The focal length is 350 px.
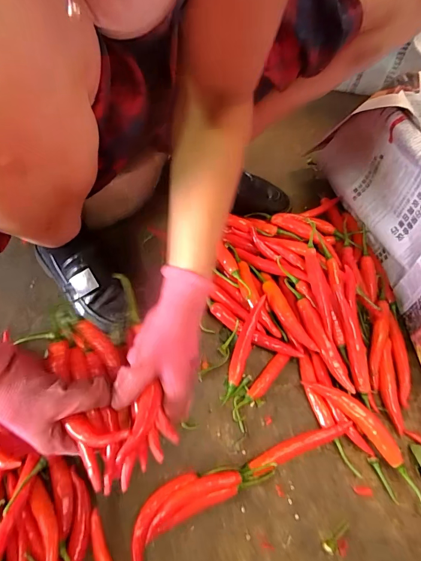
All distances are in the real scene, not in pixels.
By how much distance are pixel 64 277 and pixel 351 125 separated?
0.508 meters

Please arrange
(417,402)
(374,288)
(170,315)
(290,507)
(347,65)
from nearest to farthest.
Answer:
(170,315)
(347,65)
(290,507)
(417,402)
(374,288)

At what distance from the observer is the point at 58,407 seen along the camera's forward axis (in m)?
0.298

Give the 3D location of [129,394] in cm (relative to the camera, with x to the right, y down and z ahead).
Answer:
(-7.5, 10.5, 32.2)

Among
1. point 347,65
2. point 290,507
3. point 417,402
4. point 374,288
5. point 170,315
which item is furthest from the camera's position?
point 374,288

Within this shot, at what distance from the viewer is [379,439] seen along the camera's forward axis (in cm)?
45.4

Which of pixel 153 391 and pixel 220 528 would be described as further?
pixel 220 528

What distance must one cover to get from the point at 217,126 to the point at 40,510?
0.441 metres

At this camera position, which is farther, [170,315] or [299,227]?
[299,227]

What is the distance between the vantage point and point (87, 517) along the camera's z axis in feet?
1.303

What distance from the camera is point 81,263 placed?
499 mm

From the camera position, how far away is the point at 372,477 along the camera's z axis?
454 mm

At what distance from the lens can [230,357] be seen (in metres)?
0.511

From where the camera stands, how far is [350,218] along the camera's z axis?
654 millimetres

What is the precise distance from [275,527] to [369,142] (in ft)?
1.787

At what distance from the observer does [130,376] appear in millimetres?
319

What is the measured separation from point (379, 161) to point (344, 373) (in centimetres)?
32.0

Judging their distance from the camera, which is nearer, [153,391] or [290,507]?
[153,391]

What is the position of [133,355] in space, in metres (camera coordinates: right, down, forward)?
(-0.073, 0.071, 0.326)

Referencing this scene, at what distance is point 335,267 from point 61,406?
426mm

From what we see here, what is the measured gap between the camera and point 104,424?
331mm

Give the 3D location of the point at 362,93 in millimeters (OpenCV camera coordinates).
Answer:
(394, -488, 927)

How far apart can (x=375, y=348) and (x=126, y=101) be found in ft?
1.508
